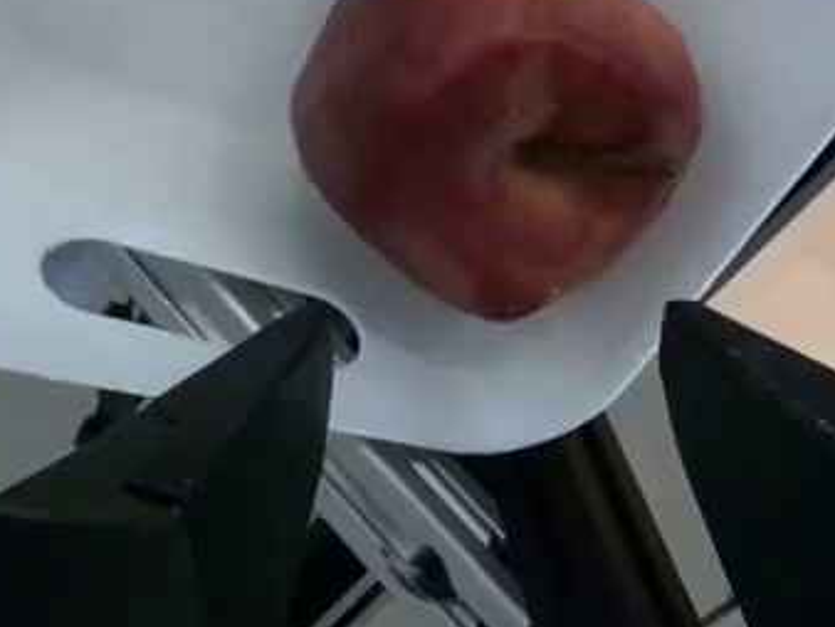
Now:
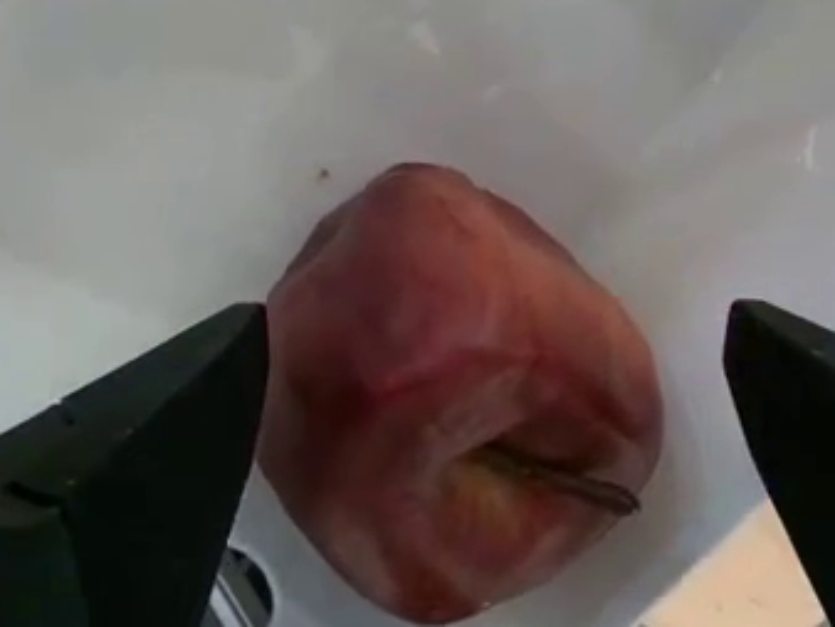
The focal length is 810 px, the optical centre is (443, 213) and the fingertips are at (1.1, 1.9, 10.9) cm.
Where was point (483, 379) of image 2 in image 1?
[510, 70]
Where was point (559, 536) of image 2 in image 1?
[615, 220]
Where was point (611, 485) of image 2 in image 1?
[657, 155]
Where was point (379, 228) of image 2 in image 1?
out of view
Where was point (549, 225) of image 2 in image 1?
out of view
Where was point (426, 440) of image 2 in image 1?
[467, 142]
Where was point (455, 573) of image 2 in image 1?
[521, 269]
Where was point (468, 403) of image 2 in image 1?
[501, 98]
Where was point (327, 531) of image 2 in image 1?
[394, 243]
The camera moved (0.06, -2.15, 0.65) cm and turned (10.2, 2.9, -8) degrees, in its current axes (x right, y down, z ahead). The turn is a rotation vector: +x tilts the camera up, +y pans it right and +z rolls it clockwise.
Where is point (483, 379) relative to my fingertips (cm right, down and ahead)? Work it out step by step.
Match in image 1: (510, 70)
Lens distortion: small
Corrected for the turn = (510, 70) rotated by (-10.2, -2.9, 8) degrees = (477, 223)
Shift in y = 223 − 379 = -156 px
Pixels from centre = 223 − 213 = 10 px
Depth = (focal length × move down − pixels from centre × move ahead) / shift = (810 × (-2.15) − 10 × 0.65) / (-156) = (-1741.5 − 6.5) / (-156) = -1748 / (-156) = 11.2 cm
Right of the camera = (x − centre x) × depth / focal length = (483 − 443) × 11.2 / 810 = 0.6 cm
Down from the camera = (y − centre y) × depth / focal length = (379 − 213) × 11.2 / 810 = 2.3 cm
Offset = (right, down, depth) − fingertips = (0.6, 2.3, 11.2) − (1.1, 1.9, 10.9) = (-0.5, 0.4, 0.3) cm
Would the fingertips close on that exact spot? yes
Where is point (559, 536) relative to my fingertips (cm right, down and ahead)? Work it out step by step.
Match in image 1: (615, 220)
Lens distortion: small
Corrected for the turn = (615, 220) rotated by (-10.2, -2.9, 8) degrees = (563, 386)
Shift in y = 386 − 536 = -150 px
Pixels from centre = 386 − 213 = 173 px
Depth = (focal length × move down − pixels from centre × move ahead) / shift = (810 × (-2.15) − 173 × 0.65) / (-150) = (-1741.5 − 112.45) / (-150) = -1853.95 / (-150) = 12.4 cm
Right of the camera = (x − centre x) × depth / focal length = (559 − 443) × 12.4 / 810 = 1.8 cm
Down from the camera = (y − centre y) × depth / focal length = (536 − 213) × 12.4 / 810 = 4.9 cm
Offset = (right, down, depth) − fingertips = (1.8, 4.9, 12.4) − (1.1, 1.9, 10.9) = (0.7, 3.0, 1.5) cm
Would the fingertips close on that exact spot? no
